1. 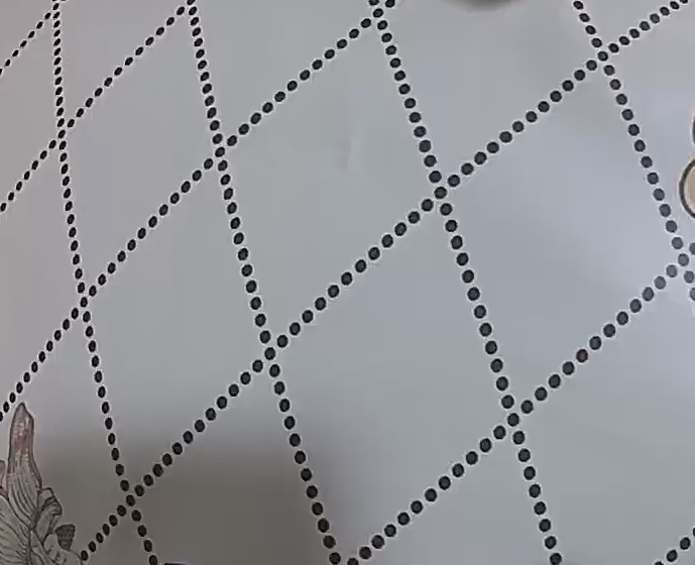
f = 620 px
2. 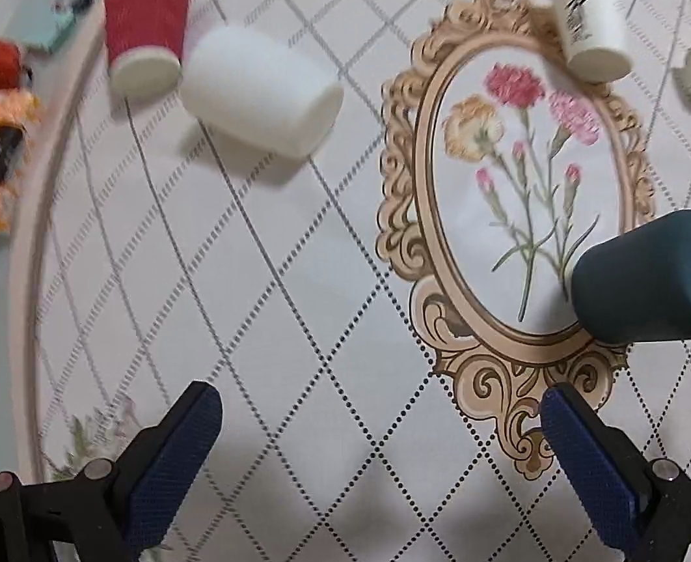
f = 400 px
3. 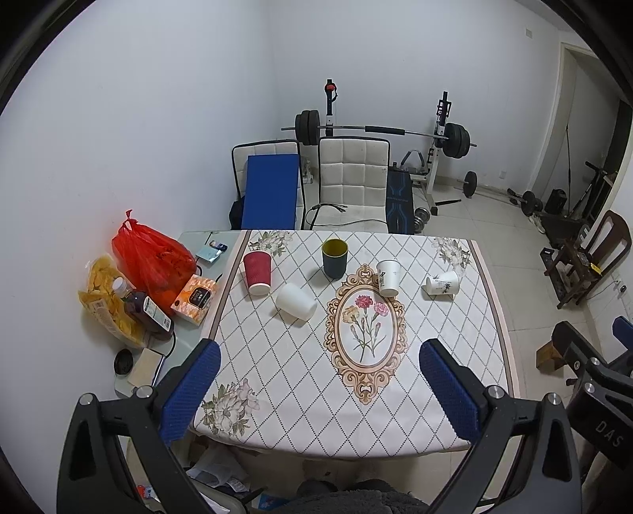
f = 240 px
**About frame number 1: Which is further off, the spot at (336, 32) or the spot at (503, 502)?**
The spot at (336, 32), by depth.

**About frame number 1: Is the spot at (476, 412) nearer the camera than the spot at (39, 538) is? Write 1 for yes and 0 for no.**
1

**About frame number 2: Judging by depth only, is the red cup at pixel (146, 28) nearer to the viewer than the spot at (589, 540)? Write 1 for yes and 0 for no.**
0

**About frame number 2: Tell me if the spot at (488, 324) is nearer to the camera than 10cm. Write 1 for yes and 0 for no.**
0

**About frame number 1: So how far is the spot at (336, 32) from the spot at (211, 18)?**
It's about 5cm.

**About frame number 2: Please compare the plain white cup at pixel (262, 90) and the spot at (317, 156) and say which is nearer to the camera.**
It looks like the plain white cup at pixel (262, 90) is nearer.

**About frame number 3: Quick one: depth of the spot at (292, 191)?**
Roughly 125cm from the viewpoint.

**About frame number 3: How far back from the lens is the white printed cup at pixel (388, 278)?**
About 65cm.

